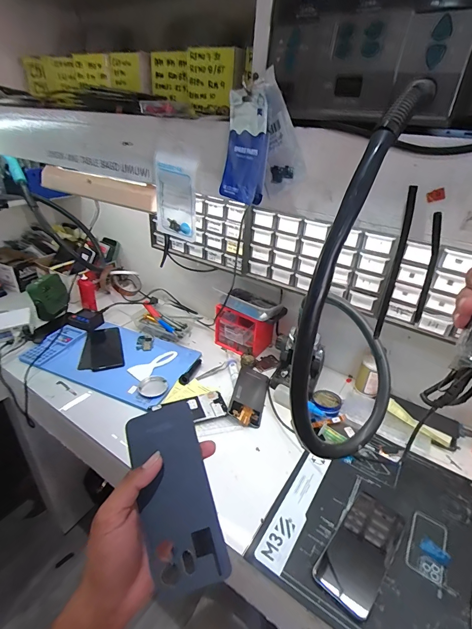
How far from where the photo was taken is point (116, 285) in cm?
101.1

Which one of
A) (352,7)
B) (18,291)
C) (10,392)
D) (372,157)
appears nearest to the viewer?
(372,157)

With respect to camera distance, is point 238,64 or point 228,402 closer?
point 238,64

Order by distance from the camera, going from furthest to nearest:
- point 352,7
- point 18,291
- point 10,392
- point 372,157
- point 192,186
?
point 18,291, point 10,392, point 192,186, point 352,7, point 372,157

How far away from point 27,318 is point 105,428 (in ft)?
2.32

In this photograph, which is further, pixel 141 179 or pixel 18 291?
pixel 18 291

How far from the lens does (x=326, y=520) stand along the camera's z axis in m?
0.52

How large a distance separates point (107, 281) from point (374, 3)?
96.6cm

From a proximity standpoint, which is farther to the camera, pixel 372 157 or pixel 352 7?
pixel 352 7

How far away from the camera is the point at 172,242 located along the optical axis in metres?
0.82

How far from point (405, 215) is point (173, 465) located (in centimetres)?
35.4

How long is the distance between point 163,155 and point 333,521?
617mm

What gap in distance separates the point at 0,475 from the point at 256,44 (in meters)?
1.41

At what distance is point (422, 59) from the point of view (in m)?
0.29

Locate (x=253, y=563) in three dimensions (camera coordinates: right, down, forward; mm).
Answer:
(25, 351, 473)

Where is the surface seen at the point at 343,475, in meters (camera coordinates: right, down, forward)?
(0.189, 0.283, 0.588)

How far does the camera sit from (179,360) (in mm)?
833

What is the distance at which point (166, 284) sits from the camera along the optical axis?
1084 millimetres

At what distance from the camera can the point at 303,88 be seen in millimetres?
342

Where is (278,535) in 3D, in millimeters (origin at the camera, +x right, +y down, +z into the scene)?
(63, 327, 497)

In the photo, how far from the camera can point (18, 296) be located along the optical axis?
983 millimetres

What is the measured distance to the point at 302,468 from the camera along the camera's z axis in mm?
596

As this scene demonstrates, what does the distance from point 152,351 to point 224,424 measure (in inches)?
11.61
